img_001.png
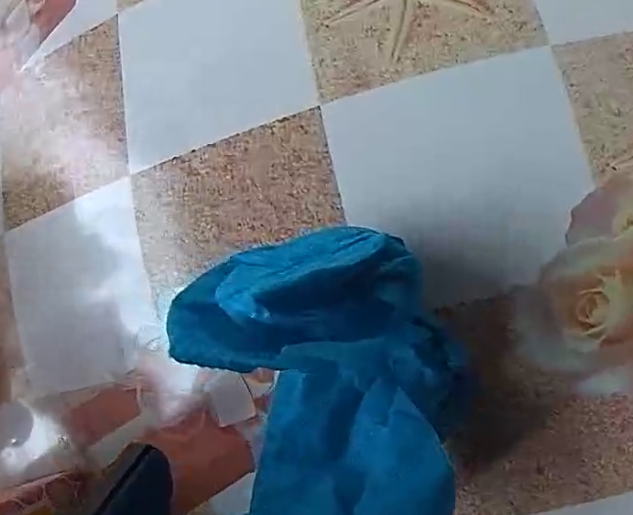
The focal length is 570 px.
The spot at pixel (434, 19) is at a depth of 0.15m.
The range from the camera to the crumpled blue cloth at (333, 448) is 0.11m.
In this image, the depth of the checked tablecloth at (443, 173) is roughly 0.14m.
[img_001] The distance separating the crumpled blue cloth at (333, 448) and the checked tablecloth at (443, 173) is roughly 0.08m.
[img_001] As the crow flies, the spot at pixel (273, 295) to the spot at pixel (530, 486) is 0.09m.
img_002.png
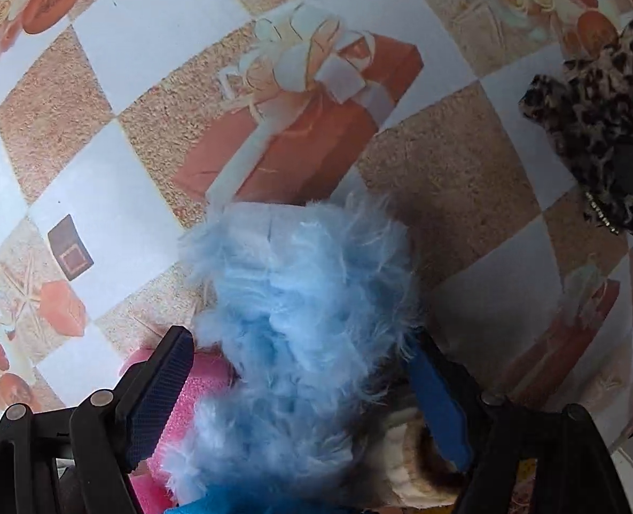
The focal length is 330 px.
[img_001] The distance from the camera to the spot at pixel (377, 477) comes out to 0.10m.
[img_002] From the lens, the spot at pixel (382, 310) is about 0.09m away.
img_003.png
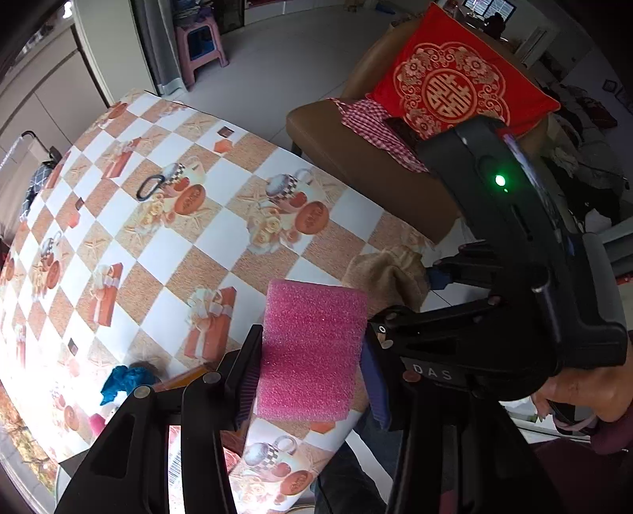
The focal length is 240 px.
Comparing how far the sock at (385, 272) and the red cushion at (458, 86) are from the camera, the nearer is the sock.
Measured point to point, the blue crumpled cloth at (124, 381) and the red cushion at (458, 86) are 0.82m apart.
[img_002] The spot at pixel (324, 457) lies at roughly 0.09m from the camera.
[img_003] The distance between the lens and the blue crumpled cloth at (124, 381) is 0.20m.
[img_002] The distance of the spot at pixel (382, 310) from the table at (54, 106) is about 0.15m.
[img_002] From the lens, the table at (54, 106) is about 0.09m away.
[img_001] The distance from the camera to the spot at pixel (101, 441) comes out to 0.18m.
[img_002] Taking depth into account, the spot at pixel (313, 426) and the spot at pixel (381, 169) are 0.09m apart.
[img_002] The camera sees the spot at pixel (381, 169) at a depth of 0.11m.
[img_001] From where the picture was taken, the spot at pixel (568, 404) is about 0.13m away.
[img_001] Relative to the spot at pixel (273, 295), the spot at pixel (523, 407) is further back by 0.02m.
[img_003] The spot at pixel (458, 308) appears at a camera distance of 0.11m.
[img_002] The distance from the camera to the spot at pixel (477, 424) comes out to 0.07m.
